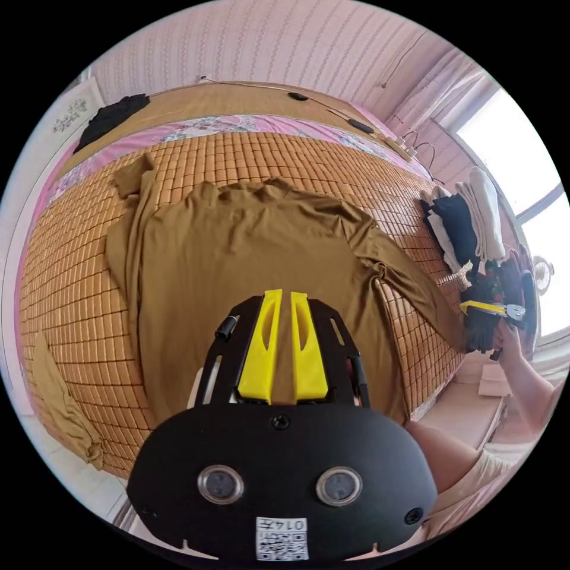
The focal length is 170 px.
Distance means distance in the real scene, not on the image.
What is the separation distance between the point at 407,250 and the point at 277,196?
15.87 inches

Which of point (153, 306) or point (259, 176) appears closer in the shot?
point (153, 306)

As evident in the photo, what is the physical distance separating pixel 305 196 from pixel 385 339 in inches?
14.35

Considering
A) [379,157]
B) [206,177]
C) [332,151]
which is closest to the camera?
[206,177]

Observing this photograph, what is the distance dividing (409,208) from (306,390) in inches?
28.72

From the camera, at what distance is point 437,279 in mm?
438

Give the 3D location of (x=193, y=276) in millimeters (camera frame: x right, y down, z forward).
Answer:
(-157, -23, 254)

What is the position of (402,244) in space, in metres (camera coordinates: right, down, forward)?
(0.344, -0.137, 0.421)

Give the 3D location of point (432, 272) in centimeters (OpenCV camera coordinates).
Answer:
(49.0, -5.8, 43.6)

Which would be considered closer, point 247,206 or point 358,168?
point 247,206

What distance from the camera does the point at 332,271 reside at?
0.32 metres

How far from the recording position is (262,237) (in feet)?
1.01

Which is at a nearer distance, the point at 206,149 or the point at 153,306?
the point at 153,306

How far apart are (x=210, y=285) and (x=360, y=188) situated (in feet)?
1.64

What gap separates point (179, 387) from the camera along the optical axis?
20.5 centimetres

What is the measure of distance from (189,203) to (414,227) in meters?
0.68

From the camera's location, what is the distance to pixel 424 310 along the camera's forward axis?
37.4 centimetres

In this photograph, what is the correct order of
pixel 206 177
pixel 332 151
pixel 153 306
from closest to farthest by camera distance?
pixel 153 306 → pixel 206 177 → pixel 332 151

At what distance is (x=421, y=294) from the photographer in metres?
0.38

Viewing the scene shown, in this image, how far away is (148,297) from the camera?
0.22 metres

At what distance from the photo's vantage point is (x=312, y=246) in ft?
1.07

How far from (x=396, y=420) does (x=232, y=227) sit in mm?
581

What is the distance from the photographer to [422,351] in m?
0.35
